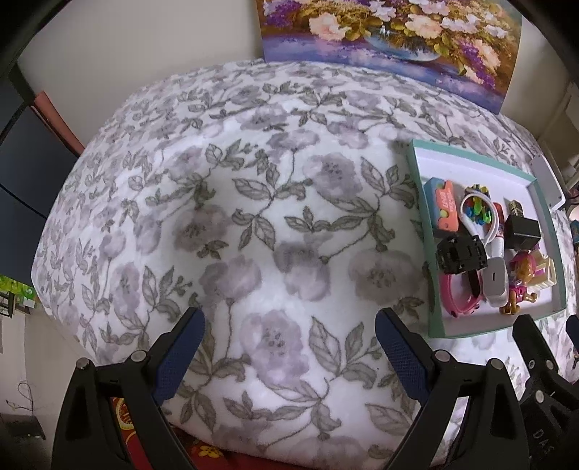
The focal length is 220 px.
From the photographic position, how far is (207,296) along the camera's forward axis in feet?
0.69

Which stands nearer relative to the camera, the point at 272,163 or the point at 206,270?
the point at 206,270

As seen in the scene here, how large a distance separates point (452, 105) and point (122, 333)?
2.200 feet

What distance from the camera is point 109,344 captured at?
0.20 meters

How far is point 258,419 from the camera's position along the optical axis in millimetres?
162

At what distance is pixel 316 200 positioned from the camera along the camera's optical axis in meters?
0.24

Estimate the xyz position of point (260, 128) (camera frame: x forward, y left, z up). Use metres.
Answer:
(0.289, 0.041, 0.175)

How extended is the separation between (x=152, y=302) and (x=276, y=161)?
22.5 centimetres

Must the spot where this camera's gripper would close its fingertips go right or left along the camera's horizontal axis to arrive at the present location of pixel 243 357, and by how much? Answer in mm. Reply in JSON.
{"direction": "left", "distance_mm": 41}

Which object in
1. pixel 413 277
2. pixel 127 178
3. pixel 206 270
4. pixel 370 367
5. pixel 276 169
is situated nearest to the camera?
pixel 370 367

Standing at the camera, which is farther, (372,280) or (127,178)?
(127,178)

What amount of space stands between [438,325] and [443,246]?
0.228 ft

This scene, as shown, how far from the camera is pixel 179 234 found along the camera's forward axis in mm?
240

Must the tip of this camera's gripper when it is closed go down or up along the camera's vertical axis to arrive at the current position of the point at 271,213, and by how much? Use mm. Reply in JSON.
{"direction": "up", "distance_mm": 72}

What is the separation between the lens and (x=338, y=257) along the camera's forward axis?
0.692 feet

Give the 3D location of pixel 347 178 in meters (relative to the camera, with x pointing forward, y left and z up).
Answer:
(0.242, -0.069, 0.082)

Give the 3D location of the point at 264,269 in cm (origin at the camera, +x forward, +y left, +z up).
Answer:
(21.5, 2.3, -2.0)

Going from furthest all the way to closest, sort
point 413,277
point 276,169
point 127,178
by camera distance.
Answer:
point 127,178 → point 276,169 → point 413,277

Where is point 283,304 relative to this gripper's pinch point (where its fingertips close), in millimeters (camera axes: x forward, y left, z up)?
(71, 4, -17)

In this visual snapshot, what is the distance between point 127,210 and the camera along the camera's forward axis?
0.27 metres

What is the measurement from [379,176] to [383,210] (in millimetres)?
47

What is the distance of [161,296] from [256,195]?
0.519 ft

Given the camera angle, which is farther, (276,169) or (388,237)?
(276,169)

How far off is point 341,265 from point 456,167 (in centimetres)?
22.6

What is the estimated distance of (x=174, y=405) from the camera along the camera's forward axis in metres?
0.17

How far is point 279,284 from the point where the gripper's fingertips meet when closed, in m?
0.08

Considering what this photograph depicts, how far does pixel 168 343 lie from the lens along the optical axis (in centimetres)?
7.4
